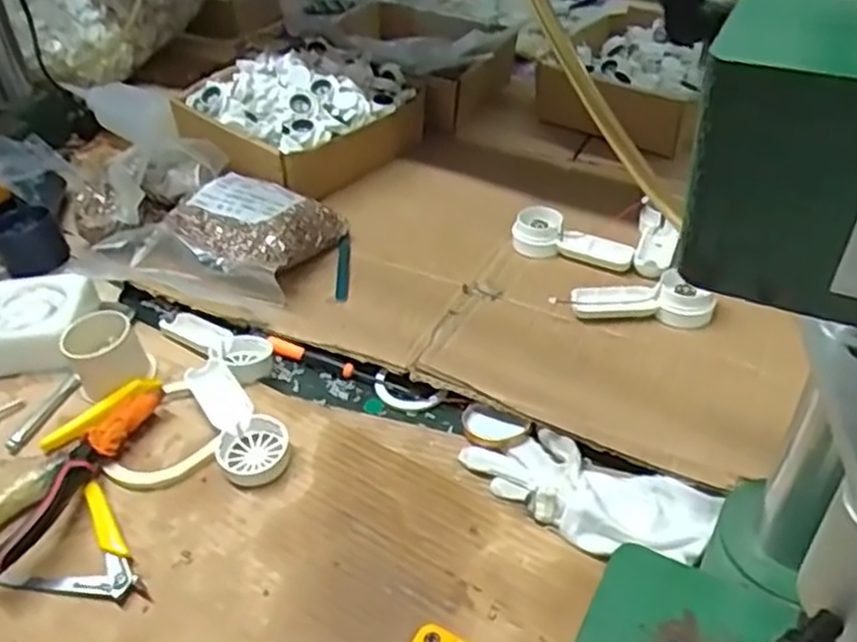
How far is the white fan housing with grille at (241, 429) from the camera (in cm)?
53.7
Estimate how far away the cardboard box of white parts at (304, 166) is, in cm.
80.3
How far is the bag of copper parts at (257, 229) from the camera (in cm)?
67.5
